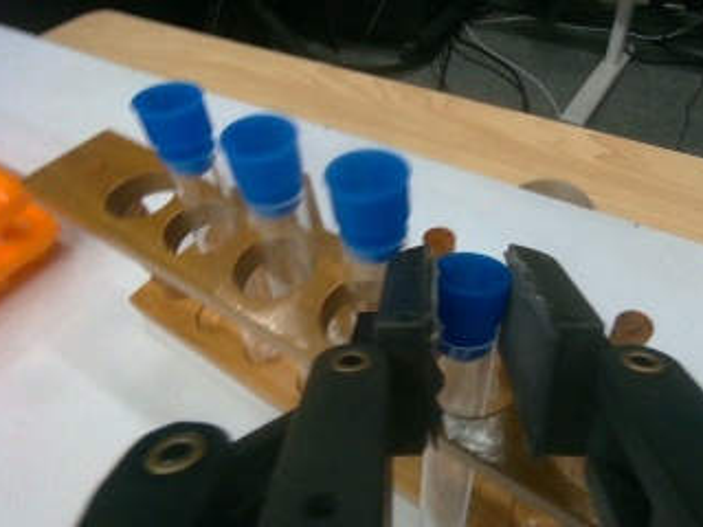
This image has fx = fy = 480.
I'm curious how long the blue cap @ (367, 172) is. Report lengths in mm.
about 19 millimeters
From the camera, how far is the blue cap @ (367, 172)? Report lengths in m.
about 0.079 meters
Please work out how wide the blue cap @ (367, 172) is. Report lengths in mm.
about 12 millimeters
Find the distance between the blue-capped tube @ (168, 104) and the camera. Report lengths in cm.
about 11.3 centimeters
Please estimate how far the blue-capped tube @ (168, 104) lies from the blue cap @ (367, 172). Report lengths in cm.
about 6.6 centimeters
